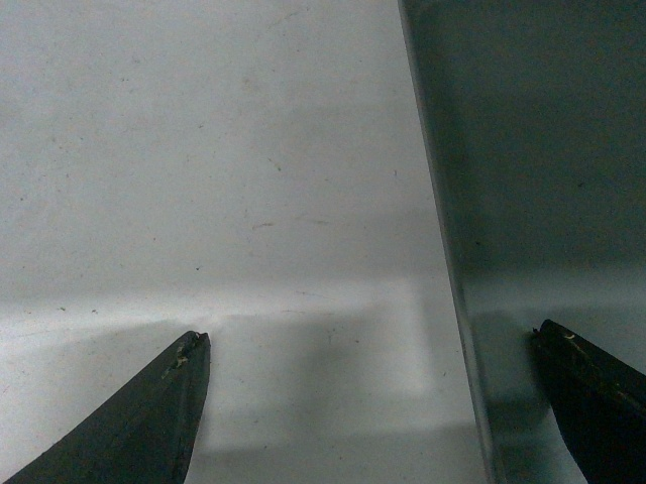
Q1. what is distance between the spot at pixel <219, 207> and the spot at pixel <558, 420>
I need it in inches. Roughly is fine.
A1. 4 inches.

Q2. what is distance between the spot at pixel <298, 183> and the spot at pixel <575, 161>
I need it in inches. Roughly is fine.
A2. 3 inches.

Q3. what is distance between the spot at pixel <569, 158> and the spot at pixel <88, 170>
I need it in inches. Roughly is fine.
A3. 6 inches.

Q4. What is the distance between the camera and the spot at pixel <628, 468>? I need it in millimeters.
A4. 72 millimeters.

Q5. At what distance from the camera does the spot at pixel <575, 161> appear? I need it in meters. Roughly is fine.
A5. 0.12 meters.

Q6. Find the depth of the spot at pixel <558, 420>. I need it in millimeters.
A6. 89 millimeters.

